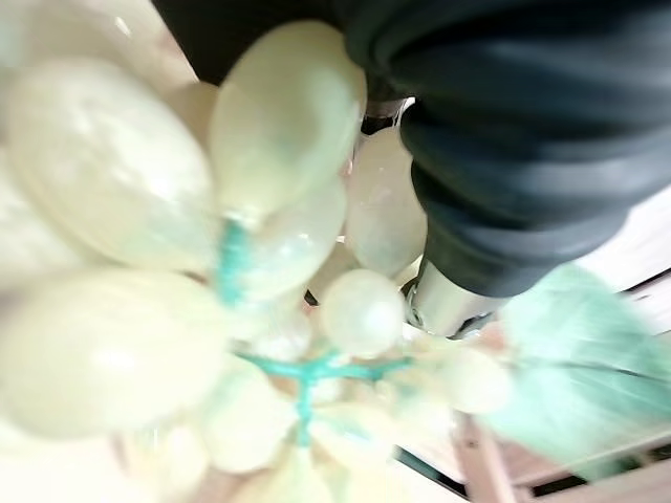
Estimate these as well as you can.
[request] From where this photo was taken, how far away is pixel (123, 479)?
[reply] ~9.3 cm
[request] Estimate the distance that separates pixel (104, 427) and pixel (193, 145).
[reply] ~6.1 cm
[request] At what distance from the camera does pixel (265, 134) appear?
[reply] ~6.4 cm
[request] please estimate depth for pixel (193, 145)
[reply] ~7.3 cm
[request] Give the 3D distance separating pixel (265, 134) and pixel (123, 479).
[reply] ~10.2 cm
